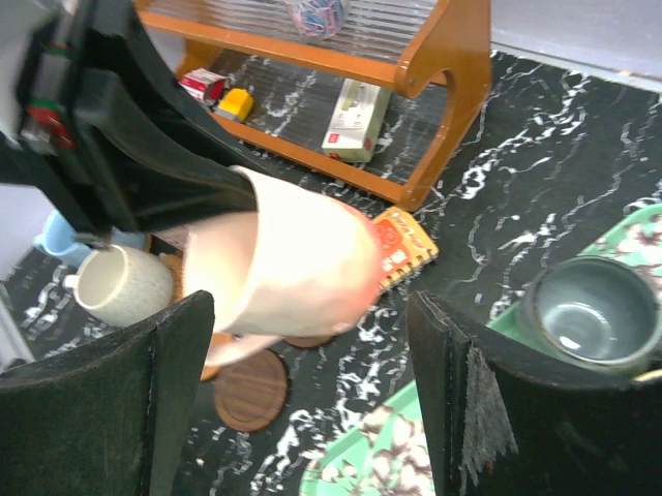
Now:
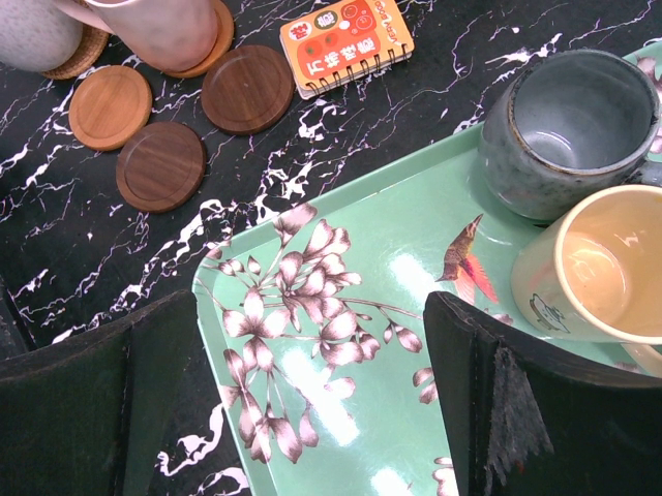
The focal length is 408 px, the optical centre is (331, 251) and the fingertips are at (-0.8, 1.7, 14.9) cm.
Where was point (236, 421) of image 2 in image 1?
out of view
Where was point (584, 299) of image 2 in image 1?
out of view
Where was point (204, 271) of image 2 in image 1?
[307, 483]
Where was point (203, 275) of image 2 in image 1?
[307, 487]
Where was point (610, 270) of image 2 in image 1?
out of view
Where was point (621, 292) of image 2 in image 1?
out of view
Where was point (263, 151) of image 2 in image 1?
[333, 359]
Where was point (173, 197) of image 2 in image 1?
[266, 415]
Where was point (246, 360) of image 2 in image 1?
out of view
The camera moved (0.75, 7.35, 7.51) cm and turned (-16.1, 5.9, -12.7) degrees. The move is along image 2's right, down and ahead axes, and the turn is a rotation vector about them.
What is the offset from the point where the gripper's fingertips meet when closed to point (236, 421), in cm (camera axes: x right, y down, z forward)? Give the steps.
Match in image 1: out of view, so can't triangulate
Depth ≈ 30.6 cm
Right of the camera = (x - centre x) × depth / focal length = (236 - 331) × 30.6 / 408 = -7.1 cm
Down from the camera = (y - centre y) × depth / focal length = (421 - 251) × 30.6 / 408 = 12.8 cm
From the fingertips = (right, down, depth) - fingertips = (-7.1, 12.8, 30.6) - (-0.8, 1.7, 14.9) = (-6.3, 11.1, 15.7) cm
Between the fingers? no
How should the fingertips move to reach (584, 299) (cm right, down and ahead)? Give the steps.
Match in image 1: out of view, so can't triangulate
Depth ≈ 28.1 cm
Right of the camera ≈ 17.6 cm
Down from the camera ≈ 3.3 cm
From the fingertips = (right, down, depth) - fingertips = (17.6, 3.3, 28.1) - (-0.8, 1.7, 14.9) = (18.4, 1.6, 13.2) cm
Between the fingers? no
